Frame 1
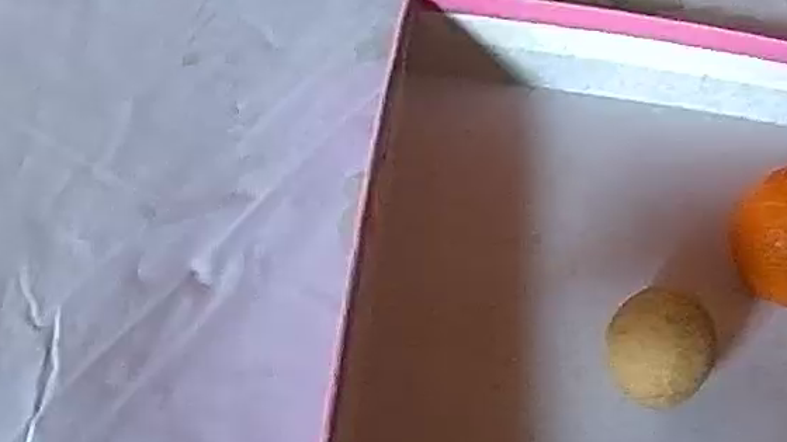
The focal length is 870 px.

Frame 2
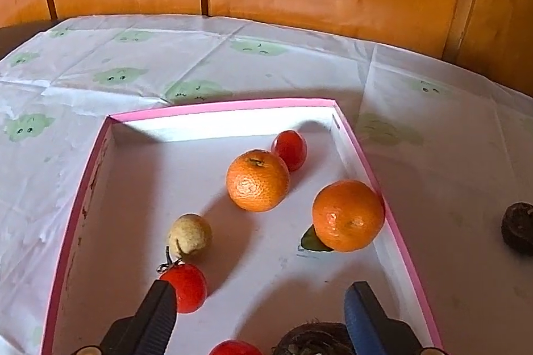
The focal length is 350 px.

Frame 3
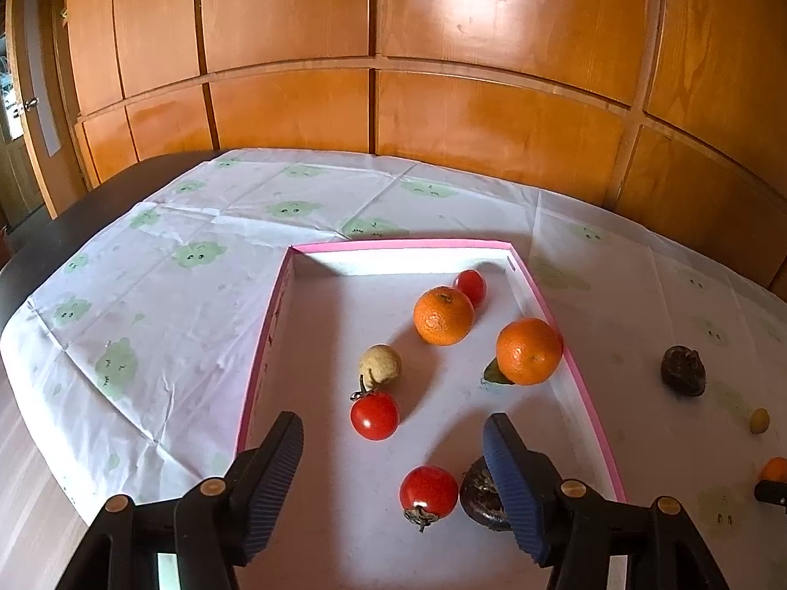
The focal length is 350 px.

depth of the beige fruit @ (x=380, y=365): 19.6 centimeters
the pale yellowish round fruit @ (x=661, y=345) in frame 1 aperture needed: 2.7 centimeters
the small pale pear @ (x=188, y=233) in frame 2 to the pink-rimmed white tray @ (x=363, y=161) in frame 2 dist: 12.1 centimeters
